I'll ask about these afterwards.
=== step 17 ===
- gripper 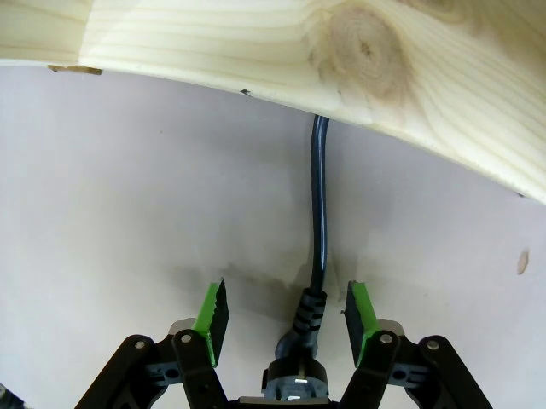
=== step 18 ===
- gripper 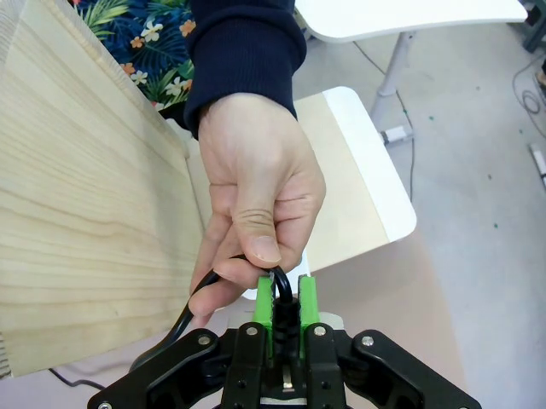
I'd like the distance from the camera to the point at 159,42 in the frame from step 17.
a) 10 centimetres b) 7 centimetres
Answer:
b
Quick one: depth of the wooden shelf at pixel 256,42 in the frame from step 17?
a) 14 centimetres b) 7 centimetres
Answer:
b
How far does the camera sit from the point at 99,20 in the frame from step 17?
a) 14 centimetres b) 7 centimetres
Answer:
b
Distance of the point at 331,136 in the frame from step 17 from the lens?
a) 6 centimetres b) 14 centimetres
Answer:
b
